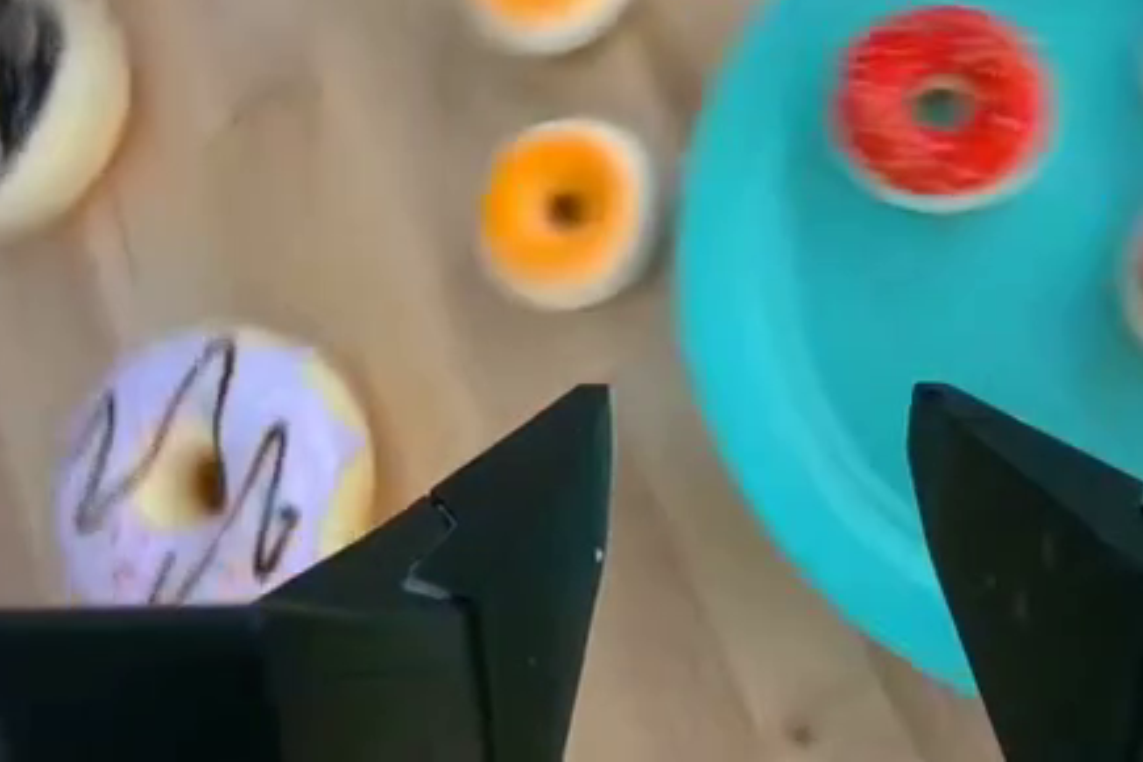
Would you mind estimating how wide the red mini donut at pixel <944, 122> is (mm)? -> It measures about 46 mm.
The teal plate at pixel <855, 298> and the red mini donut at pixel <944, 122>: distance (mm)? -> About 47 mm apart.
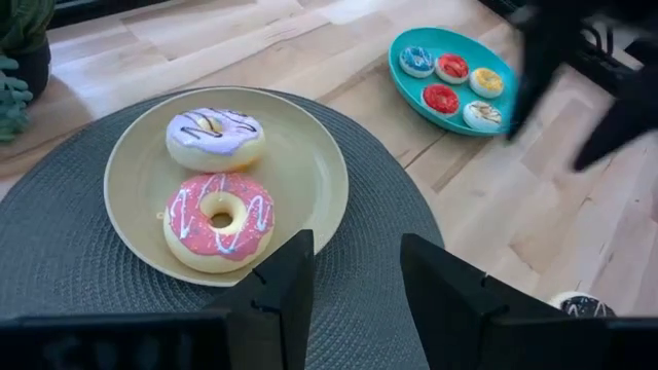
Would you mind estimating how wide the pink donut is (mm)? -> It measures about 80 mm.
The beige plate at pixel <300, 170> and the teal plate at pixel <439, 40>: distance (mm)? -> About 319 mm apart.
